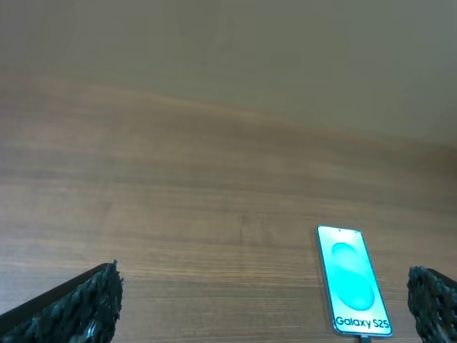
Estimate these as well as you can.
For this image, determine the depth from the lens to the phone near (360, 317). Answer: About 0.346 metres
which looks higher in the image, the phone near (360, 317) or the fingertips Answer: The fingertips
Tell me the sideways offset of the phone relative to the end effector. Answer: 0.101 metres to the right
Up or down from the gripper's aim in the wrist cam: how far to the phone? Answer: 0.228 metres down
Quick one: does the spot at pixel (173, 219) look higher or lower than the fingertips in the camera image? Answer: Higher
